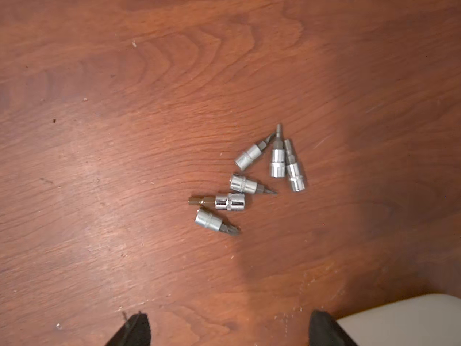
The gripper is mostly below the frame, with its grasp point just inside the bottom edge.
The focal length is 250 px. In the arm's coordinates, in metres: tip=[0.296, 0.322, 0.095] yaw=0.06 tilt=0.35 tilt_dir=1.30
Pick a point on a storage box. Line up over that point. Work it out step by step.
Storage box: pixel (442, 337)
Spot straight below the gripper: (219, 248)
Offset right in the image ≈ 0.124 m
Offset up in the image ≈ -0.034 m
Image right, in the arm's axes = (cos(yaw), sin(yaw)) = (cos(0.06), sin(0.06)) = (0.998, 0.060)
Image up, in the arm's axes = (-sin(yaw), cos(yaw)) = (-0.060, 0.998)
Move = offset right × image right + offset up × image up = 0.124 × (0.998, 0.060) + (-0.034) × (-0.060, 0.998) = (0.126, -0.026) m
Goal = tip + move = (0.296, 0.322) + (0.126, -0.026) = (0.422, 0.296) m
Length of the move = √(0.126² + (-0.026)²) = 0.129 m
Lined up before the move (within 0.02 m)? 0.129 ≥ 0.02, so no
